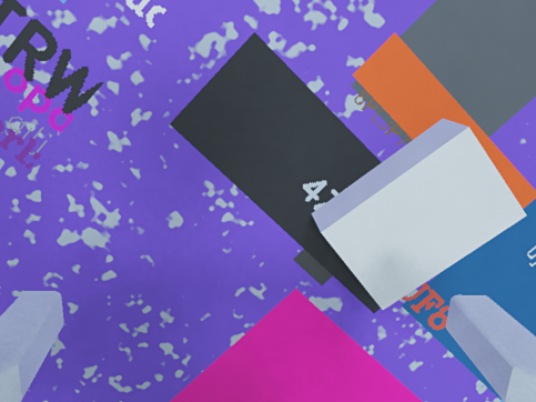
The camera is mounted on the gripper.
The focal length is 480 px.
What is the distance between the camera and the block in cm?
16.9 centimetres
What's the distance between the gripper's fingertips and the spot at (6, 27) in cm?
13.2 centimetres
Aligning with the block. Lateral correction? Vertical correction in cm?
Right 6.1 centimetres, then up 0.7 centimetres
Distance from the end of the fingers to the spot at (452, 290), please. Give it in cm.
11.9 centimetres
To point directly at the spot at (440, 130), which way does the arm need to shift in the wrist camera view, upward or downward?
Up
